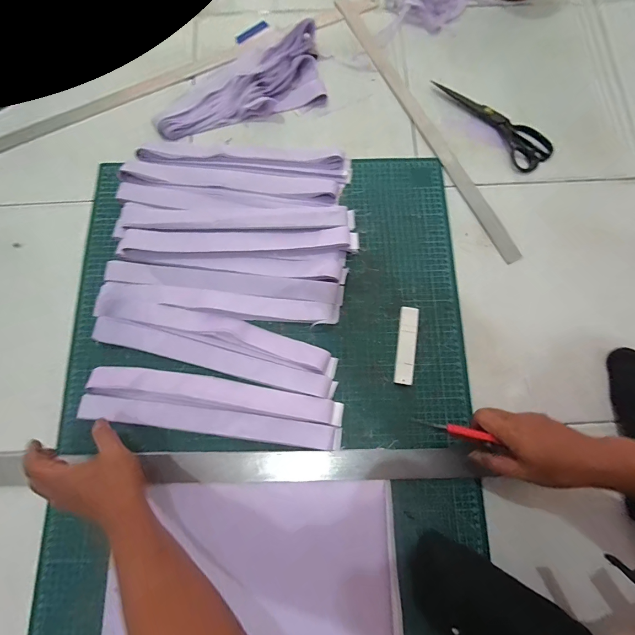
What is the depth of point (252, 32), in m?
0.61
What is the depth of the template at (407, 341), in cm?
48.0
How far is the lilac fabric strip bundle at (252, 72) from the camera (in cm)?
56.9
